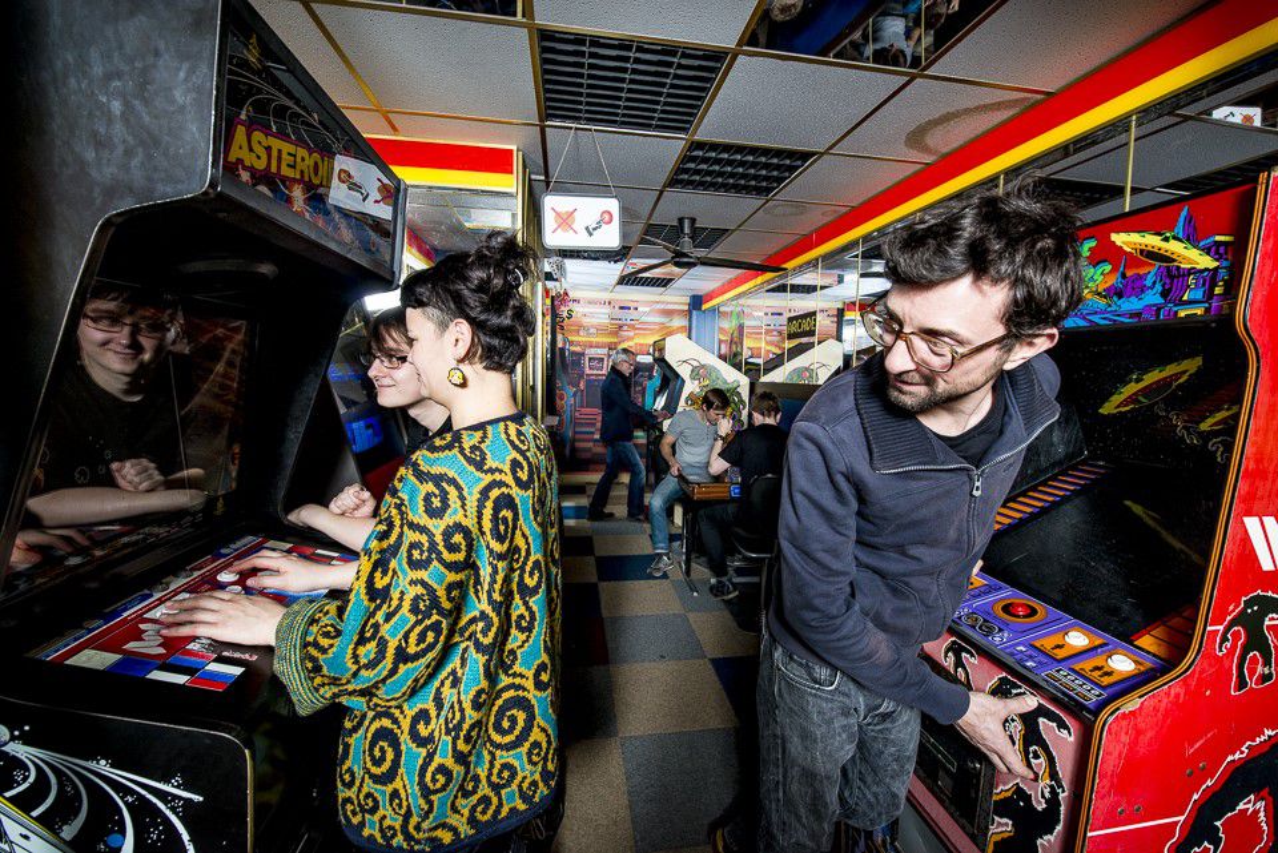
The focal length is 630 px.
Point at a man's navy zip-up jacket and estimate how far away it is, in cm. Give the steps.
Location: (891, 530)
Endpoints: (843, 671), (1040, 354)
Span in pixels = √((1040 − 843)² + (671 − 354)²) = 373 px
Real span ≈ 47.0 cm
Depth = focal length × real span / span in pixels = 630 × 47.0 / 373 = 79.4 cm
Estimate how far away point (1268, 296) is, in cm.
72.8
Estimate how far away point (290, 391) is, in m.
1.083
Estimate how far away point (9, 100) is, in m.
0.513
